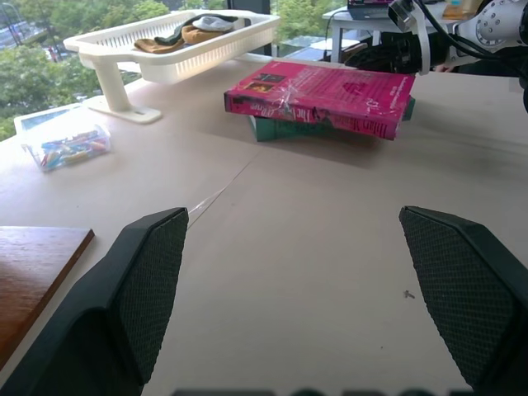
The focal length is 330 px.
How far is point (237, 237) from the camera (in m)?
0.29
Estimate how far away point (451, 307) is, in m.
0.08
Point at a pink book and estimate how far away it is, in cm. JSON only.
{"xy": [349, 99], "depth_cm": 41.0}
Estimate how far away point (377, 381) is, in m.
0.20
